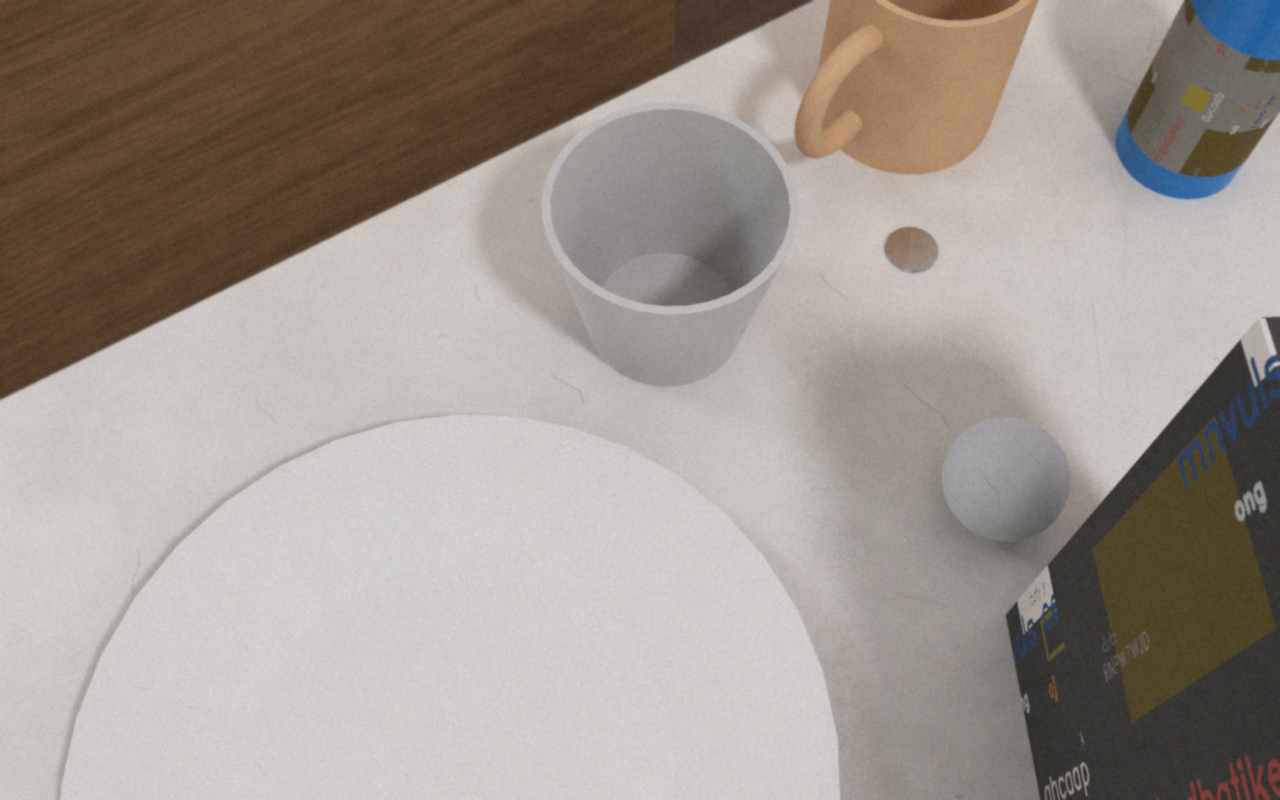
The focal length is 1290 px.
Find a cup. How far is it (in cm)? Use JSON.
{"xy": [669, 235], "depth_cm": 49.8}
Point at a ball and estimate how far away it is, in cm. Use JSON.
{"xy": [1006, 479], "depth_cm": 42.3}
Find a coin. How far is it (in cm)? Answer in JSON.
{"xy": [911, 249], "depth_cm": 51.0}
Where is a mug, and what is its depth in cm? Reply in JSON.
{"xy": [910, 80], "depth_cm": 48.0}
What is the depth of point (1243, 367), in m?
0.271
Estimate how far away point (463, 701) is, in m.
0.426
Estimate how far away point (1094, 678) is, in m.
0.363
